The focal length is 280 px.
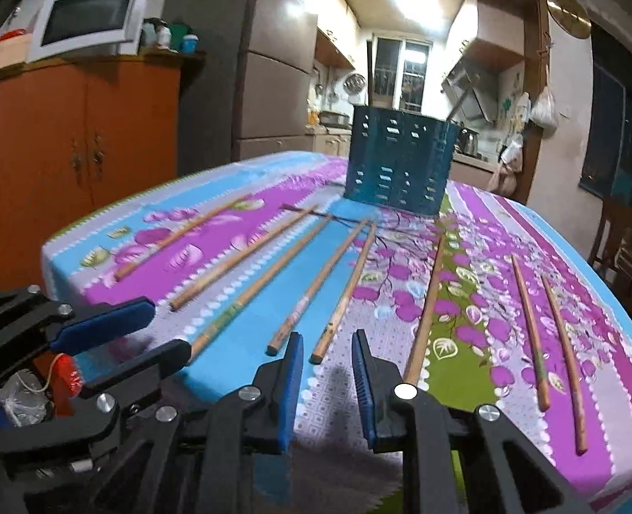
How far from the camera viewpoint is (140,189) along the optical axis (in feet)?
2.701

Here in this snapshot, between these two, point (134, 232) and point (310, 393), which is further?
point (134, 232)

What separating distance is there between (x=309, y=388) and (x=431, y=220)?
308mm

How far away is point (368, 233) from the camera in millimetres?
286

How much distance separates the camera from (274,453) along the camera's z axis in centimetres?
6.2

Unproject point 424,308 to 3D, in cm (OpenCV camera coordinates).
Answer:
(7.7, 3.6, 18.2)

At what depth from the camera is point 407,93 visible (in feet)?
10.002

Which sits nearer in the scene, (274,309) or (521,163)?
(274,309)

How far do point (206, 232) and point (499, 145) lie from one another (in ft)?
7.464

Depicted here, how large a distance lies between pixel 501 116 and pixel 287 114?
1.744 metres

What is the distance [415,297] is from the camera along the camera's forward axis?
0.195 m

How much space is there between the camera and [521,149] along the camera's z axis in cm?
118.2

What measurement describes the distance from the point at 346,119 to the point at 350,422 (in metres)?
3.312

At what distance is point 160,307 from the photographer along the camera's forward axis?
162 millimetres

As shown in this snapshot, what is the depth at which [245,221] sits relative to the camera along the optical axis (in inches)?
11.61

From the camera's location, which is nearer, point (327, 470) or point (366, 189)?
point (327, 470)

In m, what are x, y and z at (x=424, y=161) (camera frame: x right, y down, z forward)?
(0.142, -0.129, 0.331)
